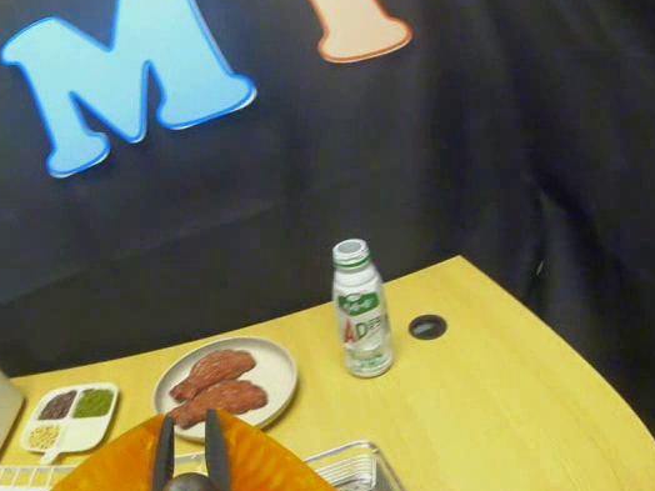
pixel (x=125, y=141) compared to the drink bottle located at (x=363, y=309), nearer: the drink bottle located at (x=363, y=309)
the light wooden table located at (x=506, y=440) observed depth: 33.1 centimeters
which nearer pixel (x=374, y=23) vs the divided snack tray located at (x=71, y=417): the divided snack tray located at (x=71, y=417)
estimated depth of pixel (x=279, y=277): 66.4 centimeters
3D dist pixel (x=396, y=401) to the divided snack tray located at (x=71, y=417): 44.0 centimeters
